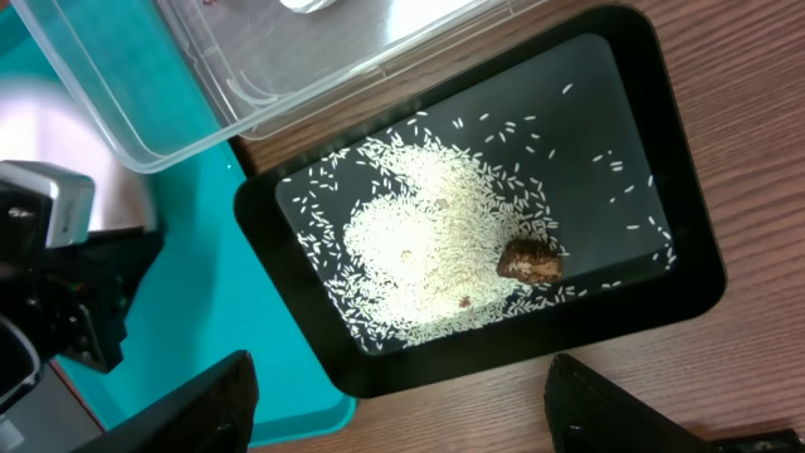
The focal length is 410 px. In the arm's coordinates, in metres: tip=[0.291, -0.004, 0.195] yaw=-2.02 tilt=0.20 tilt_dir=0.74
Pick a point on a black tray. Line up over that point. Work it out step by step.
Black tray: at (613, 113)
Going straight down, the gripper lands at: (455, 177)
Error right in the picture ≈ 0.093 m
Error up in the picture ≈ 0.045 m
Picture right, in the arm's axes = (cos(yaw), sin(yaw)) = (cos(-2.02), sin(-2.02)) = (-0.434, -0.901)
Picture up, in the arm's axes = (-sin(yaw), cos(yaw)) = (0.901, -0.434)
Move = error right × picture right + error up × picture up = 0.093 × (-0.434, -0.901) + 0.045 × (0.901, -0.434) = (0.000, -0.103) m
Goal = tip + move = (0.291, -0.004) + (0.000, -0.103) = (0.291, -0.107) m
Distance to move = √(0.000² + (-0.103)²) = 0.103 m
Lined up before the move (within 0.02 m)? 0.103 ≥ 0.02, so no
